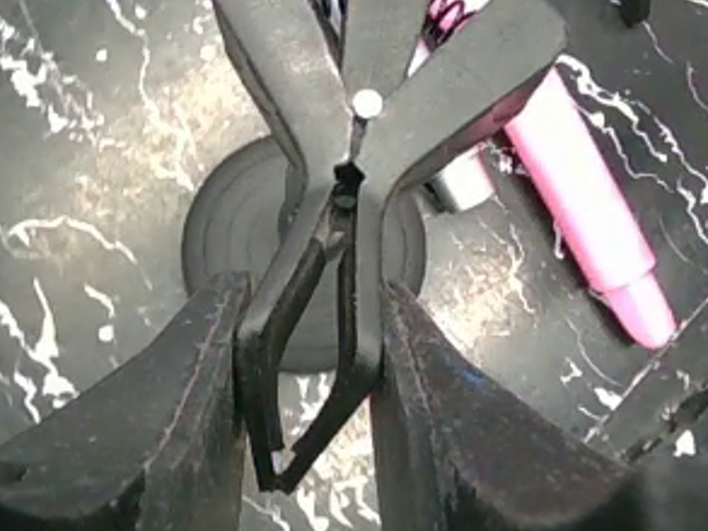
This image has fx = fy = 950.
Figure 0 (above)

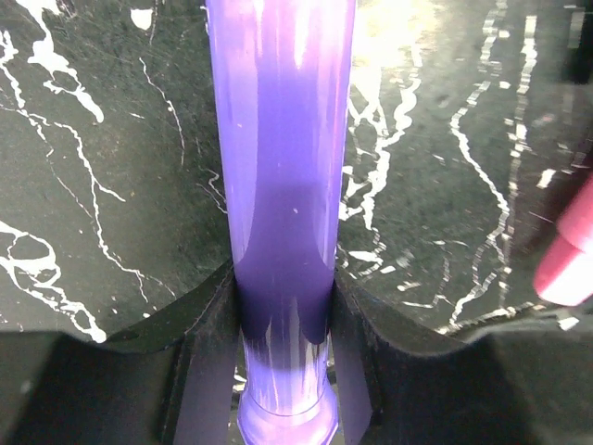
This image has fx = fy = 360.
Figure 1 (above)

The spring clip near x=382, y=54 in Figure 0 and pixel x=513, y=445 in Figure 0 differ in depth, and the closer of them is pixel x=513, y=445 in Figure 0.
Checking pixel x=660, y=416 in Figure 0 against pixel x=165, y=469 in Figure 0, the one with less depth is pixel x=165, y=469 in Figure 0.
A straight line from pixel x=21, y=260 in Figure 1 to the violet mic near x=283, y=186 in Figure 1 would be 5.1 inches long.
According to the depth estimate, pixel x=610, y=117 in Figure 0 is 18.5 inches from the camera.
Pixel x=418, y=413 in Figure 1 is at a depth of 2.2 inches.
